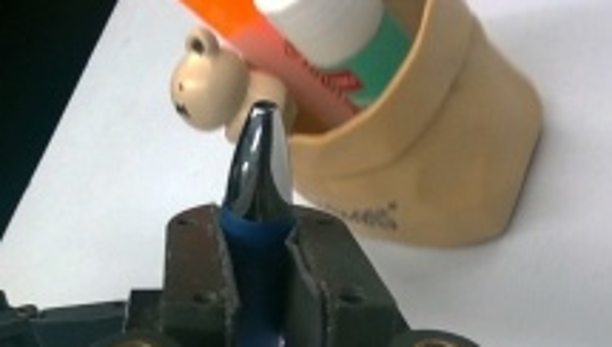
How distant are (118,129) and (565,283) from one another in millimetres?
341

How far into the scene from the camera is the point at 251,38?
20.1 cm

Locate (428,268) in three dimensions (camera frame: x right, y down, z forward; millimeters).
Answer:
(41, 34, 224)

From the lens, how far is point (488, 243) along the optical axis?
21.5cm

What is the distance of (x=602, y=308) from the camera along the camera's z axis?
184mm

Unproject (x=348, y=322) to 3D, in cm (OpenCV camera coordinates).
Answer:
(0.5, 1.8, 7.6)

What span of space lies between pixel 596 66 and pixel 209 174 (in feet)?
0.628

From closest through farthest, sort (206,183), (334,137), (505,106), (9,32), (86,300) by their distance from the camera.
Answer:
1. (334,137)
2. (505,106)
3. (206,183)
4. (86,300)
5. (9,32)

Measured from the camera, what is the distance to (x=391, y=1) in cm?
20.3

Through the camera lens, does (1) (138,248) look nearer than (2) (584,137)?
No

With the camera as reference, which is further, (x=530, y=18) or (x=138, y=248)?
(x=138, y=248)

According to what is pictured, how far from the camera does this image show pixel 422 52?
0.165 metres

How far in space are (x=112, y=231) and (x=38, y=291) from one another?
0.087m

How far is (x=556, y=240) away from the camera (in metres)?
0.202

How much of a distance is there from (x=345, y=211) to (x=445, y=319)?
48mm

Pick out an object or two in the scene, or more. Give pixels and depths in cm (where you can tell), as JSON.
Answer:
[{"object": "pen", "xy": [251, 308]}, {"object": "cup", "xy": [431, 149], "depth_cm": 18.0}]

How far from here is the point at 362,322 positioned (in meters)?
0.076

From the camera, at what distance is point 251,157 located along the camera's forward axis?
94 mm
